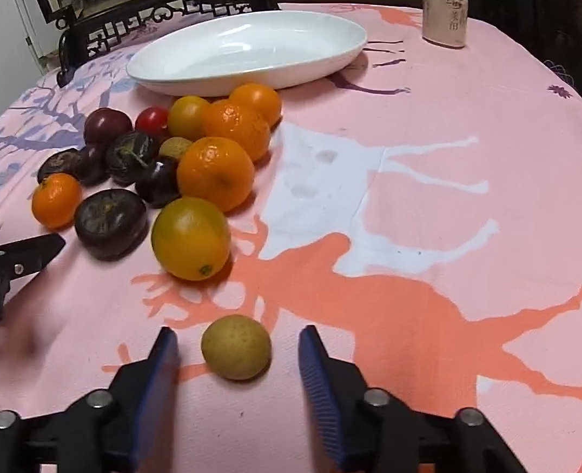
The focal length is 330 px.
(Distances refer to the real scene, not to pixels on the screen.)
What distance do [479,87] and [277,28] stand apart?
263 mm

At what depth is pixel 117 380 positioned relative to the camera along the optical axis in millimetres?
80

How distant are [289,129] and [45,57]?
1516 millimetres

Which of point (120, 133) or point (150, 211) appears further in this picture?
point (120, 133)

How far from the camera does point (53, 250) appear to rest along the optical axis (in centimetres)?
14.5

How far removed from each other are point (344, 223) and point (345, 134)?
85 millimetres

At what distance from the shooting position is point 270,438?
0.333 ft

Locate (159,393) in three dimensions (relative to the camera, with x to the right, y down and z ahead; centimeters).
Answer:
(-3.9, 4.8, 8.7)

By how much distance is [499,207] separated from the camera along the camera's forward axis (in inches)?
6.57

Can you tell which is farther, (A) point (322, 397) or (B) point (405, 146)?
(B) point (405, 146)

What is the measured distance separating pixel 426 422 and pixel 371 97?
25.1cm

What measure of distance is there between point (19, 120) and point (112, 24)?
0.234 metres

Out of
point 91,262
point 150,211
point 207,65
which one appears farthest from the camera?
point 207,65

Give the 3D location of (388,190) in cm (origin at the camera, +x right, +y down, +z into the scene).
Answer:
(5.6, -2.6, 18.3)

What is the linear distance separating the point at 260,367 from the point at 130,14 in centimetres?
59.7

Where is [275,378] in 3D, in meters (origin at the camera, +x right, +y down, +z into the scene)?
(-0.005, 0.053, 0.117)

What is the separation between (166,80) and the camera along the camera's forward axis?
234 millimetres

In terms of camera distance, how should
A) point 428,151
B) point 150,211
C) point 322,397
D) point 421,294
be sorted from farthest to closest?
point 428,151 > point 150,211 > point 421,294 > point 322,397

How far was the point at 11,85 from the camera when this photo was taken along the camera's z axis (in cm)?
90.6

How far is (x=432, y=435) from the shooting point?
0.070 meters

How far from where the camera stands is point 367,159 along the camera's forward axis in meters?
0.204

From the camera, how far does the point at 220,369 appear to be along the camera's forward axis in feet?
0.362

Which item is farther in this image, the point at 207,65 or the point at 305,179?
the point at 207,65
